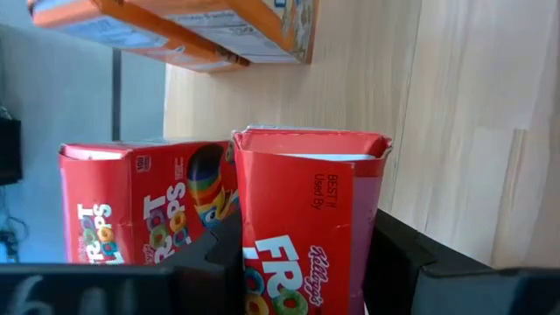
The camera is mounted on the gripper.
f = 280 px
Prompt: ok so the point at [247, 290] and the point at [463, 156], which one is further away from the camera in this shot
Response: the point at [463, 156]

Prompt: Figure out whether the point at [181, 182] or the point at [404, 259] is nearer the camera.
Response: the point at [404, 259]

Prompt: Checking: how far is the red box seen at [306, 229] from my camera right now?
Response: about 6.3 centimeters

Prompt: Which is the more distant of the point at [248, 290] and the point at [368, 123]?
Response: the point at [368, 123]

Prompt: Compute the depth of the point at [398, 17] in camera coordinates.
Response: about 17.5 centimeters

